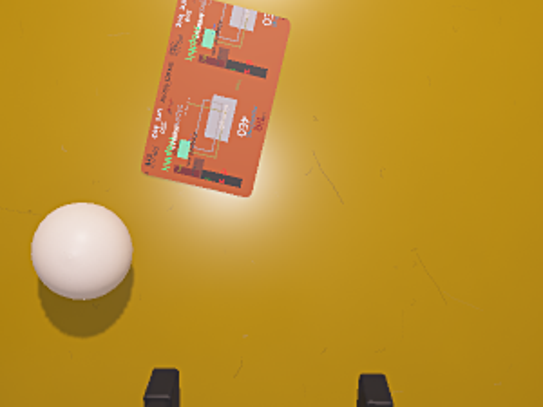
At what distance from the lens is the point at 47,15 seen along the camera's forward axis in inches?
11.21

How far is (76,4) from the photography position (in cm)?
28.5

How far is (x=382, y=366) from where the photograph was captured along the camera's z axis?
29.7cm

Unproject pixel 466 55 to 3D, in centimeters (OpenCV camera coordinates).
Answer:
(9.3, -7.1, 29.8)

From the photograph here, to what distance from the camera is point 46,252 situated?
24.6cm

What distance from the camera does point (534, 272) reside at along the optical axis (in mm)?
301

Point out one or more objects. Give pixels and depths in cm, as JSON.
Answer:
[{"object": "card", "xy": [216, 94], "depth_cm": 28.9}, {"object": "ball", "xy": [82, 250], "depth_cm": 24.5}]

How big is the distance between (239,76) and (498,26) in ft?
0.42

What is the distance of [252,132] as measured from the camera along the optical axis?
29.1 centimetres

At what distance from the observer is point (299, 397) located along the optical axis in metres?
0.29

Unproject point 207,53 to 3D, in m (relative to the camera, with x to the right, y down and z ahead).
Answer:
(-0.030, -0.070, 0.289)

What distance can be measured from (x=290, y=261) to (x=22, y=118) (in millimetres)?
143

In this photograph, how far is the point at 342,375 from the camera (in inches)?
11.64
